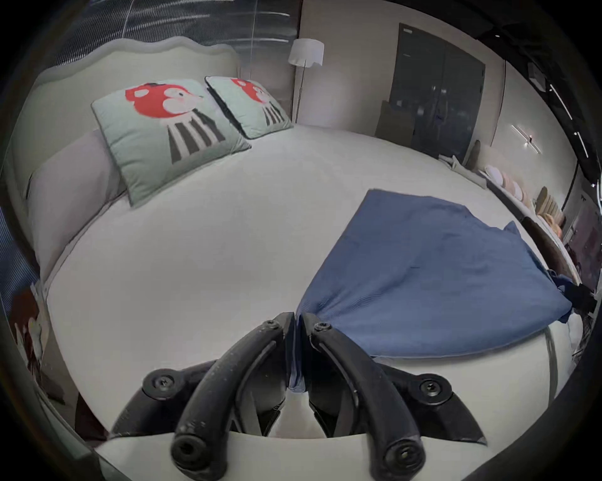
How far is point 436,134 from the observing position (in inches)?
72.40

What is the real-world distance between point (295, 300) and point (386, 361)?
111mm

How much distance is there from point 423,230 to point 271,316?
0.875ft

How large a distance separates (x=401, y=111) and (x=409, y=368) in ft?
6.664

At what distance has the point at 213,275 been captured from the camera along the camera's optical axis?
7.22 inches

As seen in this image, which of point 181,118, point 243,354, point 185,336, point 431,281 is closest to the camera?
point 243,354

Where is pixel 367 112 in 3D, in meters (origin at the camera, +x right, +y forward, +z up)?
(0.920, 1.972, 1.791)

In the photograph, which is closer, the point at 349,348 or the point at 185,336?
the point at 349,348

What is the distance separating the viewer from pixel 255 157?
0.465 meters

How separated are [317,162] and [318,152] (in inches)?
4.05

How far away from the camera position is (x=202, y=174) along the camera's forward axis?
1.219 feet

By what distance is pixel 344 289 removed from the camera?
0.175 metres

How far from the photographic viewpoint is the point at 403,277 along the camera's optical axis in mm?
187

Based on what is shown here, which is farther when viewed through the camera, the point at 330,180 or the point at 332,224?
the point at 330,180

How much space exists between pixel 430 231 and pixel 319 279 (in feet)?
0.725

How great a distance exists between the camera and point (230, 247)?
0.215 metres

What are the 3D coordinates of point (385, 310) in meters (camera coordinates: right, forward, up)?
(0.085, 0.158, -0.071)

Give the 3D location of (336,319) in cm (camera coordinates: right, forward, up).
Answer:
(3.2, 15.2, -7.3)

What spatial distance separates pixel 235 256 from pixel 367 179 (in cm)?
35.3

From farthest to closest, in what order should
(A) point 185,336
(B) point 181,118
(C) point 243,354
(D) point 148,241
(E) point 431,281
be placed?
(B) point 181,118
(D) point 148,241
(E) point 431,281
(A) point 185,336
(C) point 243,354

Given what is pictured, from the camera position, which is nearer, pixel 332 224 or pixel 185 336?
pixel 185 336

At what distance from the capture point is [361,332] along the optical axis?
141 mm

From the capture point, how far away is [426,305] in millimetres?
159
